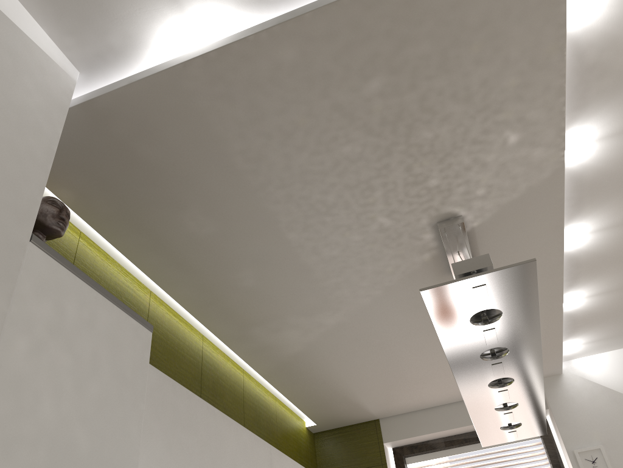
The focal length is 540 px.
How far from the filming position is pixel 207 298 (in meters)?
2.71

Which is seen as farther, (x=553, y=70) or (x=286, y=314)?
(x=286, y=314)

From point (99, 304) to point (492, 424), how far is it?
1.89 m

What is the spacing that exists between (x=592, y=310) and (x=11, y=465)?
10.8ft

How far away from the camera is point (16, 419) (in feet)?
3.73

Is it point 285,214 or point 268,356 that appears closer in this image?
point 285,214

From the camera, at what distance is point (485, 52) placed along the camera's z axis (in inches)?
68.3

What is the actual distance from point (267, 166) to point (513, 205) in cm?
110

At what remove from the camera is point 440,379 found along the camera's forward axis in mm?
3792

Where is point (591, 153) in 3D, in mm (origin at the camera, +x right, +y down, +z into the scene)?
(1180, -339, 2272)

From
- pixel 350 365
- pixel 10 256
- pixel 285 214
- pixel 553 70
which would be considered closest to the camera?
pixel 10 256

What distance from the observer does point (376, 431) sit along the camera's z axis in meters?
4.26

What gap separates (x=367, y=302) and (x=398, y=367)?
2.96 ft

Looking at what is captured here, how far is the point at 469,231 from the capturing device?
2.47 m

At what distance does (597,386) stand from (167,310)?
301 centimetres

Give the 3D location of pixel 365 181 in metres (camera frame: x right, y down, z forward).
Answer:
(0.22, -0.21, 2.16)

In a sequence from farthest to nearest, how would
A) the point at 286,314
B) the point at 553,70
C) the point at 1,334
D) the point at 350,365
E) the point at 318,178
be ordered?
1. the point at 350,365
2. the point at 286,314
3. the point at 318,178
4. the point at 553,70
5. the point at 1,334

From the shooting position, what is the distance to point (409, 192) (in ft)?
7.31

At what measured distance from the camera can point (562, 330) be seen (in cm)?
336

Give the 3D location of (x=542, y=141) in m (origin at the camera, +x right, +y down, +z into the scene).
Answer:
(0.89, -0.36, 2.07)

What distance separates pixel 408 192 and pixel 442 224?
268mm

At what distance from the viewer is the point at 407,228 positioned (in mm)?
2413

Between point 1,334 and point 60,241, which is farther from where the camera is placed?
point 60,241
